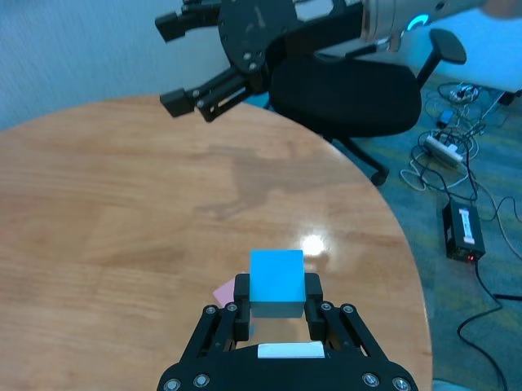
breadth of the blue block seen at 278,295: 0.029 m.
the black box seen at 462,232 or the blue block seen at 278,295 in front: The blue block.
